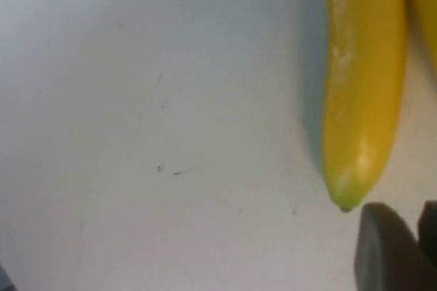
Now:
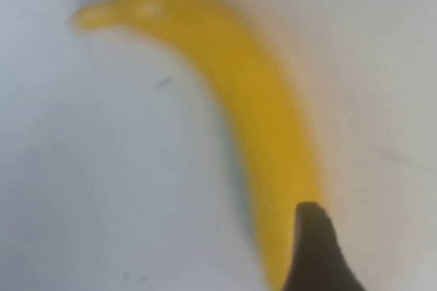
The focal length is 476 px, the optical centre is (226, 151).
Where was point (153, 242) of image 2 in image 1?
[194, 138]
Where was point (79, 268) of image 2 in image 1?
[111, 164]
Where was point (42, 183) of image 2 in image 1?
[91, 75]
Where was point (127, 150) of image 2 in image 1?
[183, 48]
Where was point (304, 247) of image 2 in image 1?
on the gripper
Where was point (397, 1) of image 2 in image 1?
out of view
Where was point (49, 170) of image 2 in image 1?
[100, 62]
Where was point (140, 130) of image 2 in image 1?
[199, 29]
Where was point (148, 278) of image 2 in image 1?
[182, 175]
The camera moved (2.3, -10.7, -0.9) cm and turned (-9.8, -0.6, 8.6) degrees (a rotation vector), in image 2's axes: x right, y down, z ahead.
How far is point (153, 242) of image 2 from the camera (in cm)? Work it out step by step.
In image 1: (194, 138)
Lens distortion: small
Without the rotation = (194, 138) rotated by (9.8, 0.6, -8.6) degrees = (191, 60)
Parallax in y = 60 - 242 = -182 px
Pixels from centre = 60 - 151 = -91 px
Depth = (focal length * move down - pixels from centre * move ahead) / parallax = (476 * (-10.7) - (-91) * (-0.9)) / (-182) = (-5093.2 - 81.9) / (-182) = -5175.1 / (-182) = 28.4 cm
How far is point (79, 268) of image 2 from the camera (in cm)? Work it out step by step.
In image 1: (111, 164)
Lens distortion: small
Without the rotation = (111, 164) rotated by (9.8, 0.6, -8.6) degrees = (113, 99)
Parallax in y = 99 - 268 = -169 px
Pixels from centre = 99 - 151 = -52 px
Depth = (focal length * move down - pixels from centre * move ahead) / parallax = (476 * (-10.7) - (-52) * (-0.9)) / (-169) = (-5093.2 - 46.8) / (-169) = -5140 / (-169) = 30.4 cm
